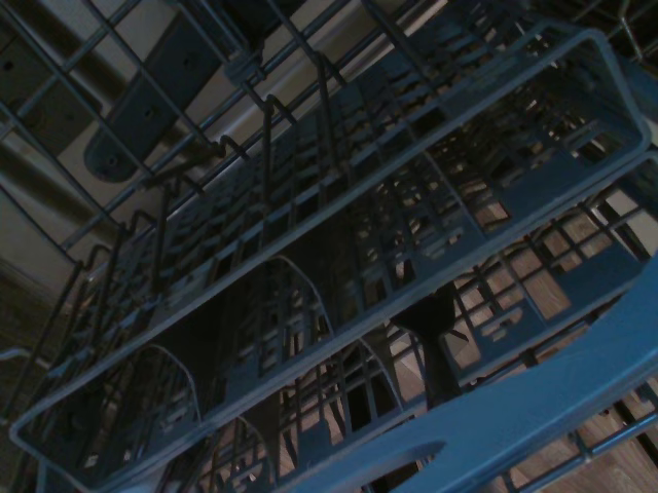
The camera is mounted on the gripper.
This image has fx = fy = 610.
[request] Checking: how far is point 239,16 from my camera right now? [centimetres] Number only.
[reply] 27
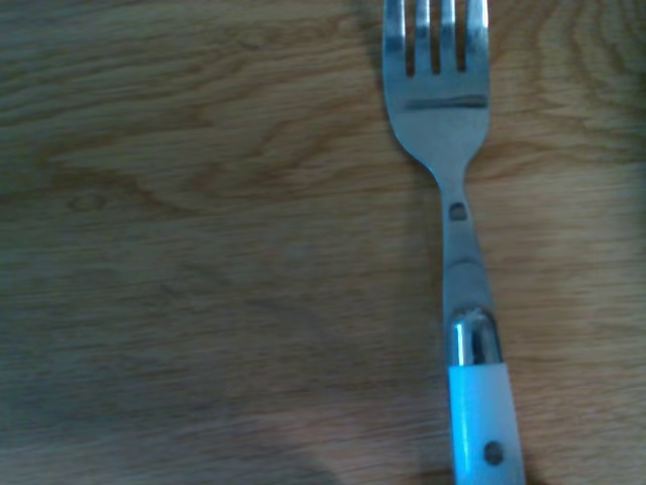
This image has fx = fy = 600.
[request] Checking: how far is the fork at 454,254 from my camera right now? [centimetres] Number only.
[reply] 16
